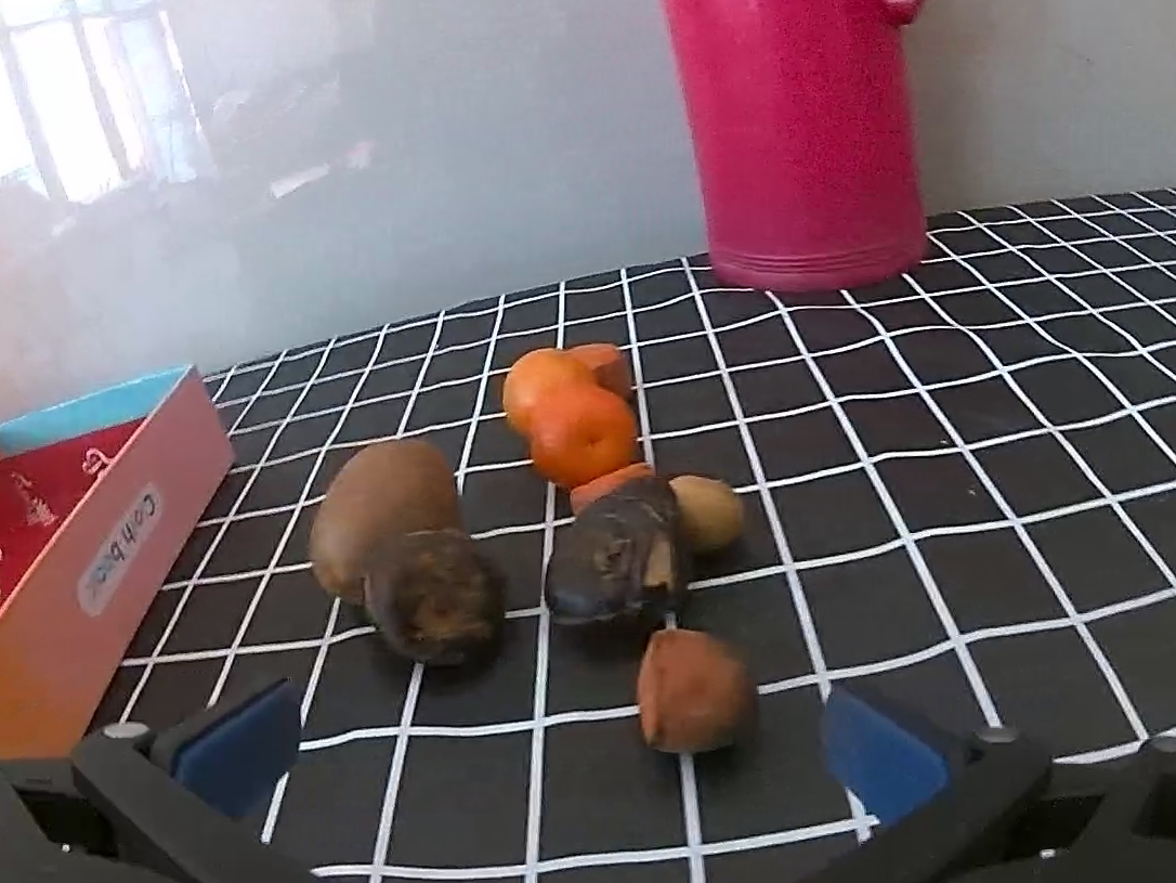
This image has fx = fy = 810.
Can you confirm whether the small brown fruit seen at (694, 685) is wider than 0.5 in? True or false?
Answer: true
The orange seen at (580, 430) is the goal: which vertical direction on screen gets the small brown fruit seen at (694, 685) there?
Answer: up
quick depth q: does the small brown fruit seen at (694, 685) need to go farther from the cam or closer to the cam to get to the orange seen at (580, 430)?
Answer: farther
